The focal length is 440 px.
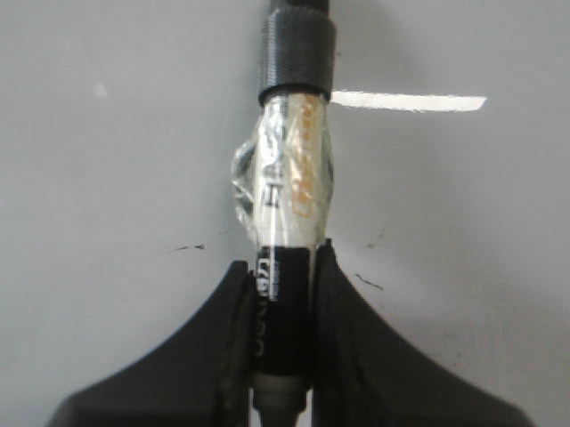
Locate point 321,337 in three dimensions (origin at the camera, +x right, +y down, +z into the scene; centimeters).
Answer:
(0.8, 3.3, 9.9)

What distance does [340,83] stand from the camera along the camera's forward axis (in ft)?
0.447

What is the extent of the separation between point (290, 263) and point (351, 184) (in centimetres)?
4.5

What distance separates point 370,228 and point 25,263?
116mm

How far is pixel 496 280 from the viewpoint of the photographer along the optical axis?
0.482ft

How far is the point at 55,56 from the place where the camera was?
5.34 inches

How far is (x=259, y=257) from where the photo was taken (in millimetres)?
110

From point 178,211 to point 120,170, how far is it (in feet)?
0.074

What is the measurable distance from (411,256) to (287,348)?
61 millimetres

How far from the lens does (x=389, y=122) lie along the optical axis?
0.138m

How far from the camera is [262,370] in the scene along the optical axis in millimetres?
103

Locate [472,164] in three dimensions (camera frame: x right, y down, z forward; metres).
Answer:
(0.060, -0.009, 0.140)

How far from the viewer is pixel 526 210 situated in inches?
5.61

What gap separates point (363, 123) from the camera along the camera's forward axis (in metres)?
0.138

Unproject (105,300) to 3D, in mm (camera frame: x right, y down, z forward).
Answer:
(-61, 36, 150)

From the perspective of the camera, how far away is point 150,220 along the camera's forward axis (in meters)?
0.145

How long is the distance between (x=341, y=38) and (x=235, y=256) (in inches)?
3.05
